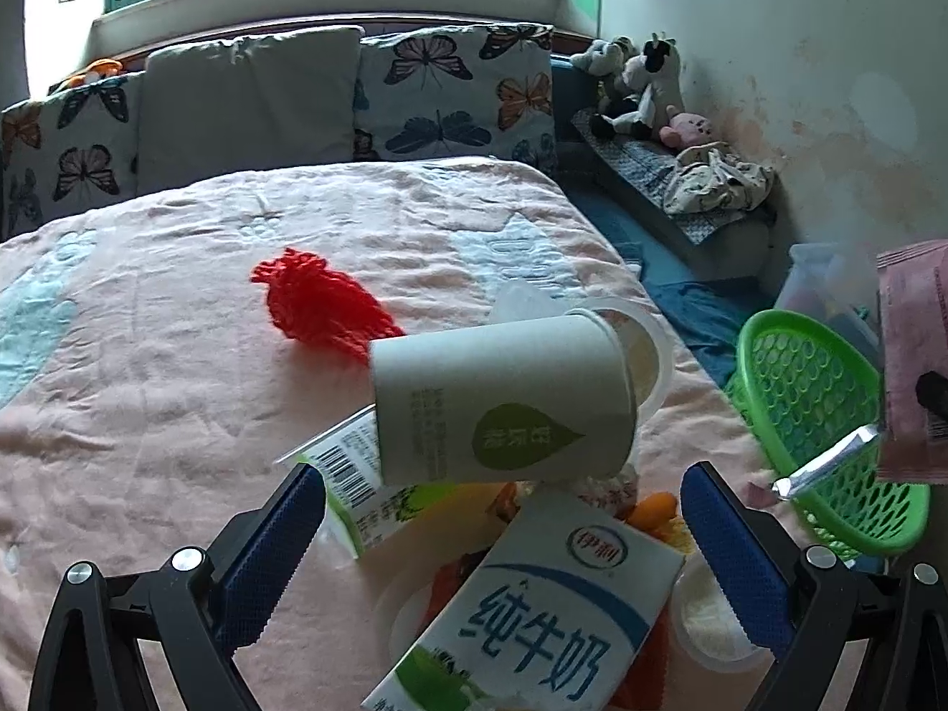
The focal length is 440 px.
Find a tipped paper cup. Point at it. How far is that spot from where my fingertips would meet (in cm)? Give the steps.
Where the fingertips would meet: pixel (498, 457), depth ≈ 13.1 cm
Tipped paper cup: pixel (501, 401), depth ≈ 13.7 cm
Ahead = object depth − fingertip depth = 13.7 − 13.1 = 0.6 cm
Right of the fingertips ≈ 0.1 cm
Down from the fingertips ≈ -1.7 cm
Distance = √(ahead² + right² + down²) = √(0.6² + 0.1² + (-1.7)²) = 1.8 cm
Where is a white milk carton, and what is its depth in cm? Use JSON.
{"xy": [537, 637], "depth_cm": 12.0}
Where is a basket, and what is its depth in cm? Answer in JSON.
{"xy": [817, 401], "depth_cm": 42.0}
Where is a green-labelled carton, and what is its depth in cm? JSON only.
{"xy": [358, 487], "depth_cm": 16.2}
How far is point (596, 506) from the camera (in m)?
0.184
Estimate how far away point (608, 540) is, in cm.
14.3
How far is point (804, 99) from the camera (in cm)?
77.6
